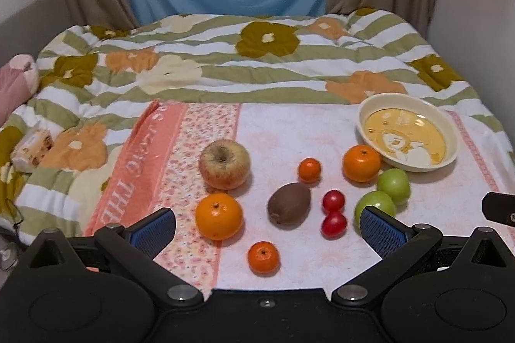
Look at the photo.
<question>If the image were rotated 90 degrees clockwise, would the kiwi be above or below the green apple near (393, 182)?</question>
<answer>Above.</answer>
<question>Which way should I push the kiwi to get it farther from the green apple: left or right, from the camera's view?</question>
<answer>Left.</answer>
